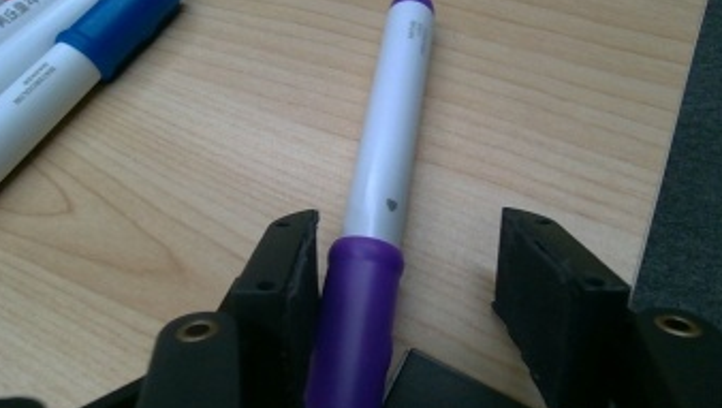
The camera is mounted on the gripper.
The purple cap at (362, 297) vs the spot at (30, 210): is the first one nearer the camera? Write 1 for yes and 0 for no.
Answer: 1
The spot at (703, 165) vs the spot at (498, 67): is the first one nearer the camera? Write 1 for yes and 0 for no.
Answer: 0
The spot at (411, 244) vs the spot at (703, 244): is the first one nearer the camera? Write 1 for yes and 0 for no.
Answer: 1
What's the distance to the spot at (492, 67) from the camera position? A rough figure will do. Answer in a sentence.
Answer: The depth is 15 cm.
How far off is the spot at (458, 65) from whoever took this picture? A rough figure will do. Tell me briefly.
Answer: About 15 cm.
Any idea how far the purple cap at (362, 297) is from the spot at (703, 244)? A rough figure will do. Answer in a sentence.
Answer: The distance is about 84 cm.
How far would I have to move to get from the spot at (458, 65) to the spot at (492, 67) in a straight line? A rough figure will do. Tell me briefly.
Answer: roughly 1 cm
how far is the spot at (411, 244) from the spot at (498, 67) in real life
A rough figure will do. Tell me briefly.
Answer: roughly 7 cm
